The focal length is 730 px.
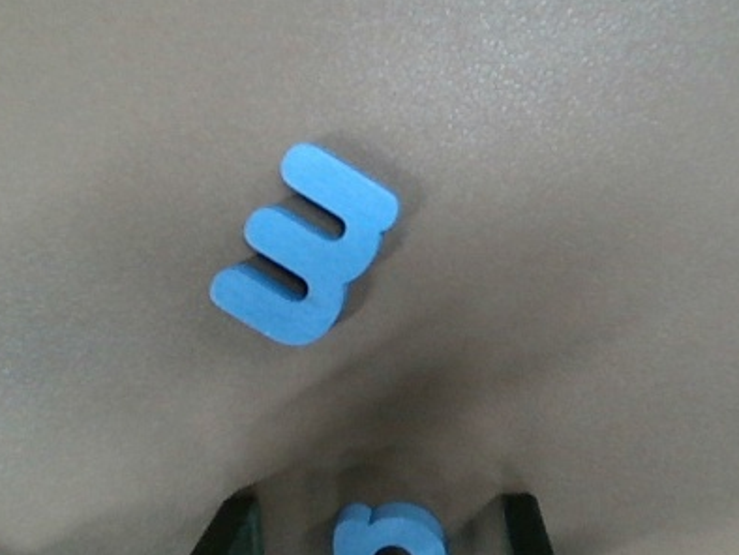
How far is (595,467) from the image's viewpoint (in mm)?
149

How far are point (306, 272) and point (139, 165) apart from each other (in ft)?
0.13

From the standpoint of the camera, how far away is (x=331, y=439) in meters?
0.15

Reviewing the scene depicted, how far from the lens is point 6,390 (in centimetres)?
15.6

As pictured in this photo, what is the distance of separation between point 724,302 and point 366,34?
0.292ft

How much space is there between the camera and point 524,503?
14.9cm

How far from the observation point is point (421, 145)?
142 mm

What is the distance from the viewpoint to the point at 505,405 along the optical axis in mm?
149

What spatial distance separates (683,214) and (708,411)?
4.2cm

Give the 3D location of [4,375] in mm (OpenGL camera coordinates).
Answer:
(-75, -20, -156)

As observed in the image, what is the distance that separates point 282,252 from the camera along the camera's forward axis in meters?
0.14

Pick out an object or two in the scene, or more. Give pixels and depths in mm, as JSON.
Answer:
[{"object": "letters", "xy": [304, 244], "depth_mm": 139}]

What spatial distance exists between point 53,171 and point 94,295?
26mm

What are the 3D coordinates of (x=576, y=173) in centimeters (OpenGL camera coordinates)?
(4.1, 2.1, -14.0)

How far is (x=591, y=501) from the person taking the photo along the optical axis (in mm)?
150
